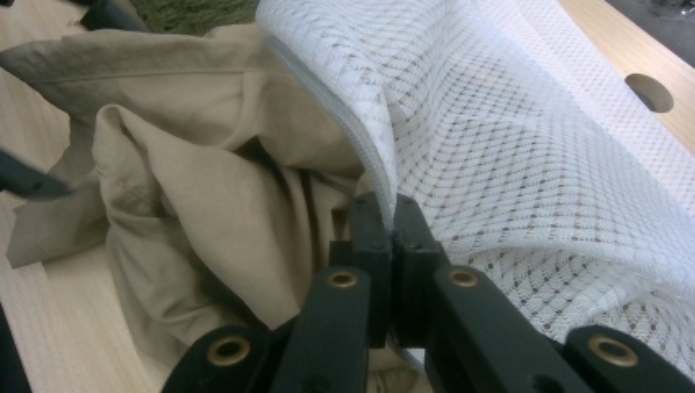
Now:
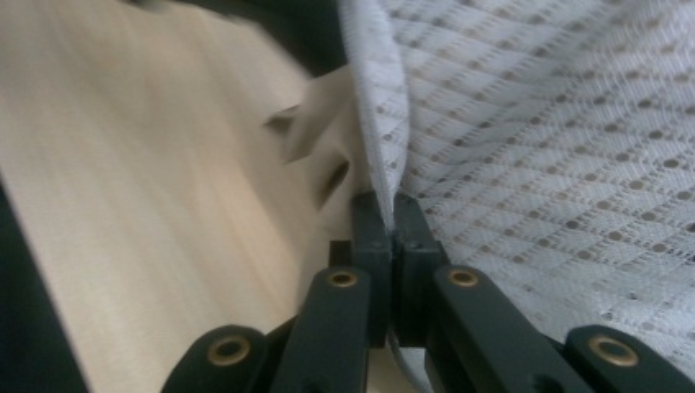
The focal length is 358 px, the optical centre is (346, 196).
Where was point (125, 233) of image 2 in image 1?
[102, 342]
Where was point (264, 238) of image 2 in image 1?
hidden
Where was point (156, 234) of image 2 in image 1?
[129, 342]
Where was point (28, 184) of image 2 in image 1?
[21, 302]
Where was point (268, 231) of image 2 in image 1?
hidden
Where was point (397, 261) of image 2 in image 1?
on the gripper
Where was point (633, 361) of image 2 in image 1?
on the gripper
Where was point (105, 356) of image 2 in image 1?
out of view
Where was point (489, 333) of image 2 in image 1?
on the gripper
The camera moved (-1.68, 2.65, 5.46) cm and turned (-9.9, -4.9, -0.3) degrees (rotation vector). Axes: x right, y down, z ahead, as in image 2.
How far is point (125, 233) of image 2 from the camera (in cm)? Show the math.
Same point in image 1: (102, 342)
Lens distortion: small
Without the rotation = (102, 342) rotated by (9.9, 4.9, 0.3) degrees = (155, 268)
Parallax in y = 268 - 233 = 35 px
Pixels from centre = 268 - 196 = 72 px
Depth = (focal length · move down - pixels from centre · move ahead) / parallax = (358 · 2.65 - 72 · 5.46) / 35 = (948.7 - 393.12) / 35 = 555.58 / 35 = 15.9 cm
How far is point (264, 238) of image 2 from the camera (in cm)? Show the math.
Same point in image 1: hidden, so can't triangulate
Estimated depth ≈ 15.5 cm
